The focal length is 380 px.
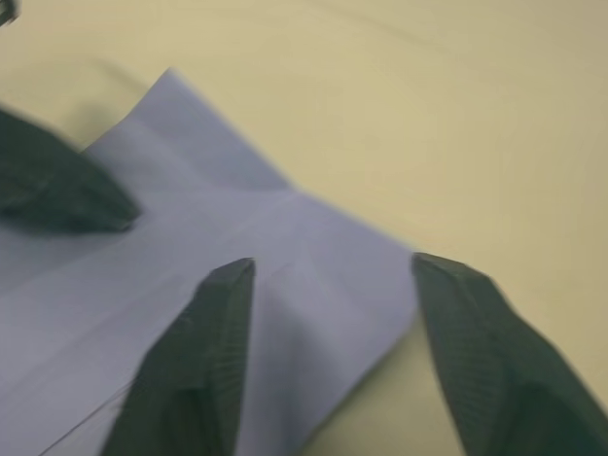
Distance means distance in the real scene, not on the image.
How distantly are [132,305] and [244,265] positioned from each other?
0.158 ft

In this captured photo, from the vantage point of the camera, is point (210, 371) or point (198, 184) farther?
point (198, 184)

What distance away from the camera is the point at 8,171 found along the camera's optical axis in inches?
4.67

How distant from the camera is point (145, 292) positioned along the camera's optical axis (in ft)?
0.37

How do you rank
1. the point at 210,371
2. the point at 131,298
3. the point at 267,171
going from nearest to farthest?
1. the point at 210,371
2. the point at 131,298
3. the point at 267,171

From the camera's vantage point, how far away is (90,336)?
4.16 inches

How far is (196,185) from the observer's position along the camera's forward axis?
0.14m

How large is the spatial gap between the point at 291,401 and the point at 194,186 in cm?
8.6

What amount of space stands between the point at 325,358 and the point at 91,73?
0.20 meters

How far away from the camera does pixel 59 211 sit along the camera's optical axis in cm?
12.6

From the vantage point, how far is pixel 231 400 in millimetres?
67

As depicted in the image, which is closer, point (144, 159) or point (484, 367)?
point (484, 367)

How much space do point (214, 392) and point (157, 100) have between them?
15.5 cm

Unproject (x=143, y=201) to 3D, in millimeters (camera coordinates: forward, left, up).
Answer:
(144, 61, 10)

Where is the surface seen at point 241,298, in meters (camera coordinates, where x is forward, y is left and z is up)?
(0.078, 0.013, -0.014)

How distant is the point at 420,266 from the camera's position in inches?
3.46

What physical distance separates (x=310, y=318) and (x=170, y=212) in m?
0.07

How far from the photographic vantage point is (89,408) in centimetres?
9.4

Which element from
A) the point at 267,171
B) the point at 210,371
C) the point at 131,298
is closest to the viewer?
the point at 210,371

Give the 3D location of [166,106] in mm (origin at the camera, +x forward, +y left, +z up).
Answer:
(174, 63, 56)

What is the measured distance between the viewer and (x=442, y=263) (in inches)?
3.22

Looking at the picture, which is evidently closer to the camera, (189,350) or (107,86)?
(189,350)
